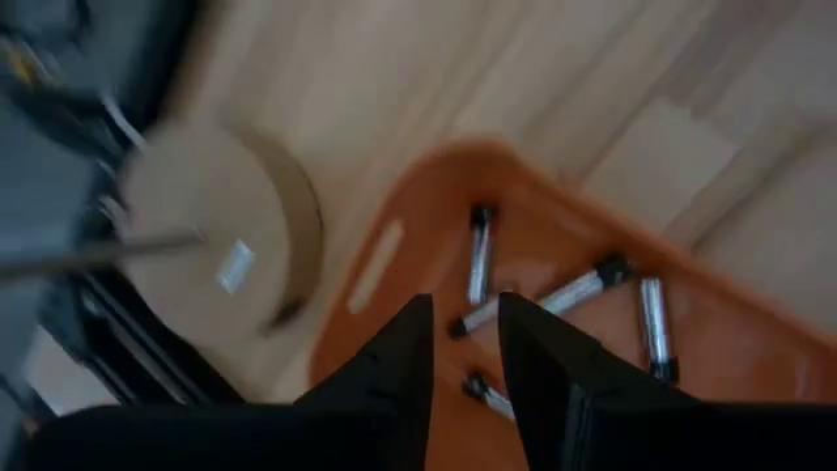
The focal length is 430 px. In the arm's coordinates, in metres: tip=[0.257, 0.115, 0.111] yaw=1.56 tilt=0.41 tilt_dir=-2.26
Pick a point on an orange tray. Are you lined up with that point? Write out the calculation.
Orange tray: pixel (753, 359)
Spot straight below the gripper: (515, 256)
Offset right in the picture ≈ 0.105 m
Offset up in the picture ≈ -0.042 m
Picture right, in the arm's axes = (cos(yaw), sin(yaw)) = (cos(1.56), sin(1.56)) = (0.011, 1.000)
Picture up, in the arm's axes = (-sin(yaw), cos(yaw)) = (-1.000, 0.011)
Move = offset right · picture right + offset up · picture up = 0.105 · (0.011, 1.000) + (-0.042) · (-1.000, 0.011) = (0.043, 0.105) m
Goal = tip + move = (0.257, 0.115) + (0.043, 0.105) = (0.300, 0.220) m
Length of the move = √(0.043² + 0.105²) = 0.113 m
Lined up (within 0.02 m)? 0.113 ≥ 0.02, so no
